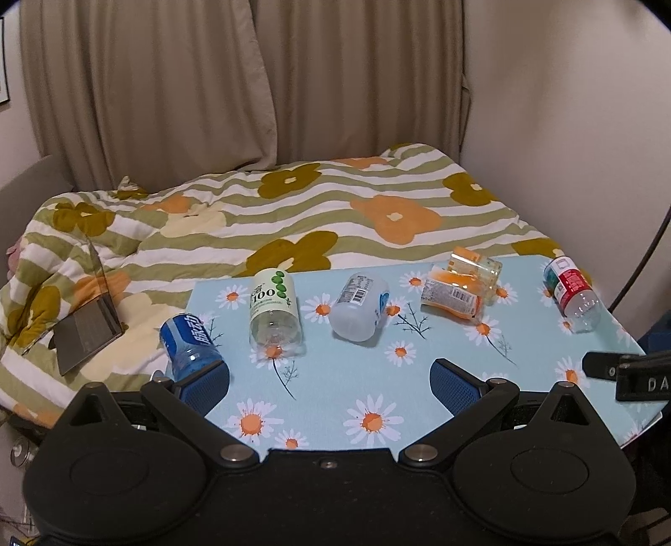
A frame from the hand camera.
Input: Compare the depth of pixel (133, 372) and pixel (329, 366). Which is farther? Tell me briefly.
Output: I think pixel (133, 372).
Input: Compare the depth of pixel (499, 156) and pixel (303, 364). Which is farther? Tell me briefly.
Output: I think pixel (499, 156).
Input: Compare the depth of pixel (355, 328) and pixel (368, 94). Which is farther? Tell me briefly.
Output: I think pixel (368, 94).
